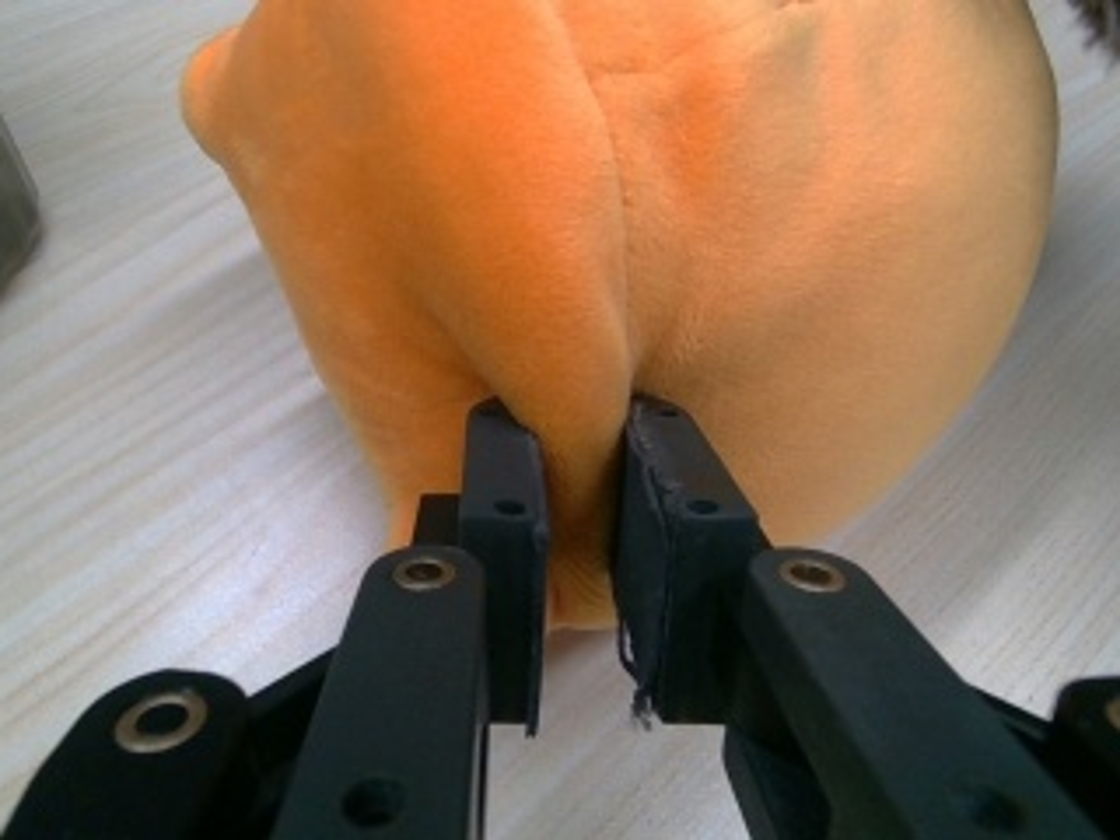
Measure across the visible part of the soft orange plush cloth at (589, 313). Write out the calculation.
Physical span ≈ 12.2 cm
Endpoints: (295, 313), (1013, 313)
Span in pixels = 1013 − 295 = 718 px
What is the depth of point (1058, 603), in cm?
15.0
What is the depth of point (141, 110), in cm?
23.4
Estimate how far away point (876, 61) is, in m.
0.117
